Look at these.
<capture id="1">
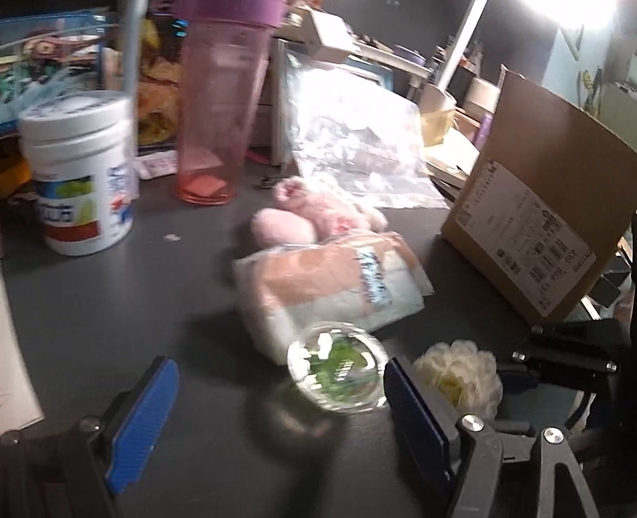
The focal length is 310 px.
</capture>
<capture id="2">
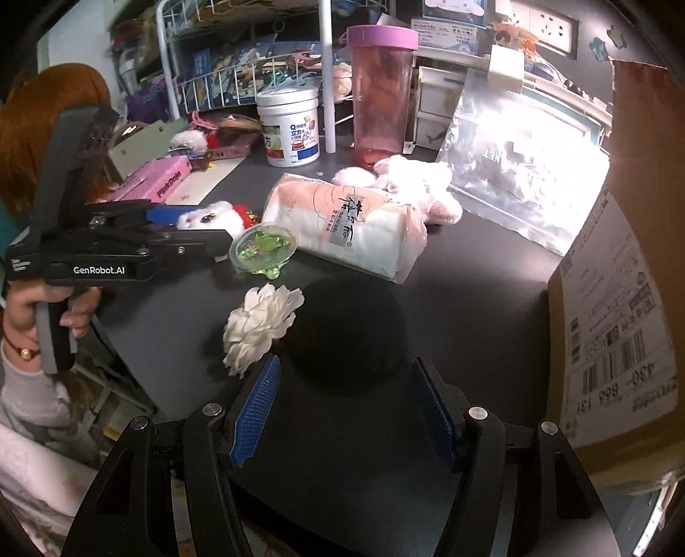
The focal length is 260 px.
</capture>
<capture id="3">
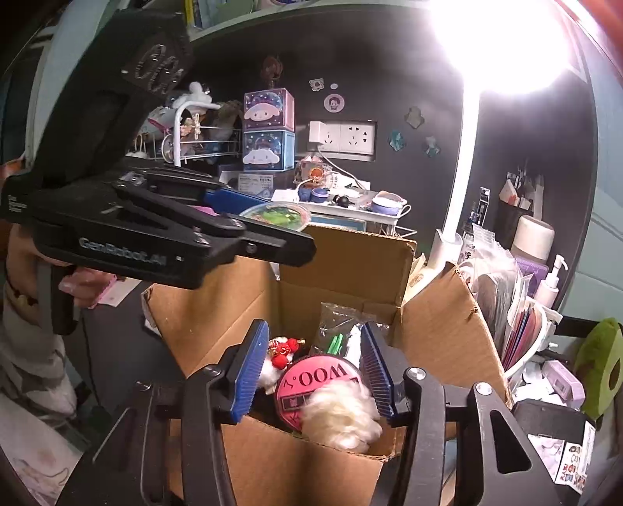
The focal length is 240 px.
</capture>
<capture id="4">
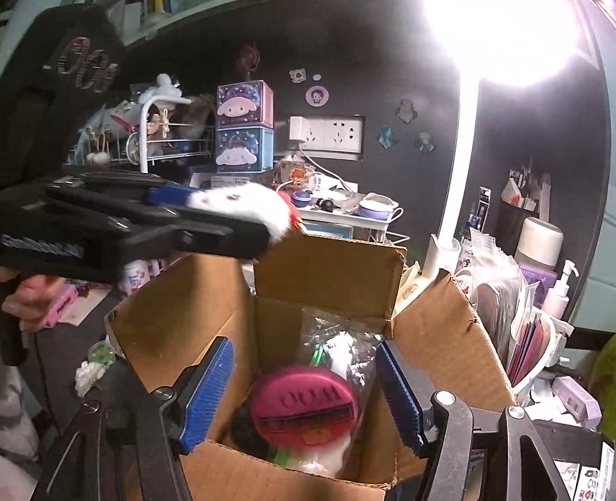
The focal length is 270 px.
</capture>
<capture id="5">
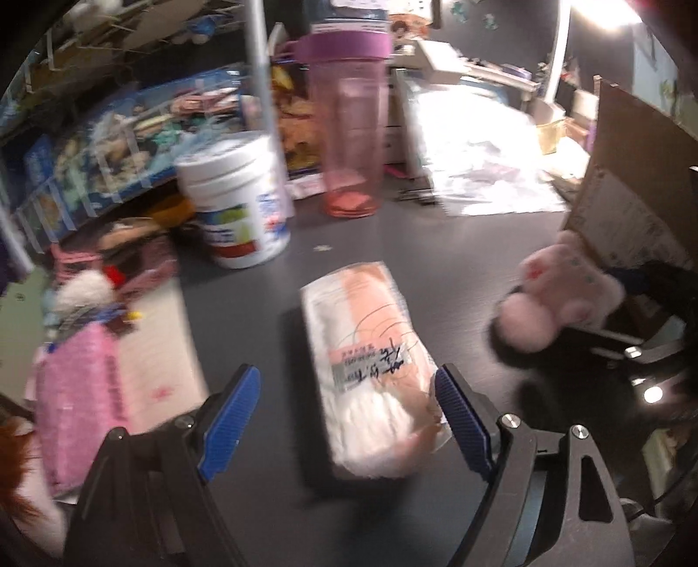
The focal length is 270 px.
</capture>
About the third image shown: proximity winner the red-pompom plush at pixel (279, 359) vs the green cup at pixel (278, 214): the green cup
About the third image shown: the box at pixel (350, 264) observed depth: 22.1 cm
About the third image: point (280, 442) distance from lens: 10.3 cm
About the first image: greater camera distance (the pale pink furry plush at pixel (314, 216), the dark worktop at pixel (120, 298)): the pale pink furry plush
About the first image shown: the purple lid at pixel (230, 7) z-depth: 13.9 cm
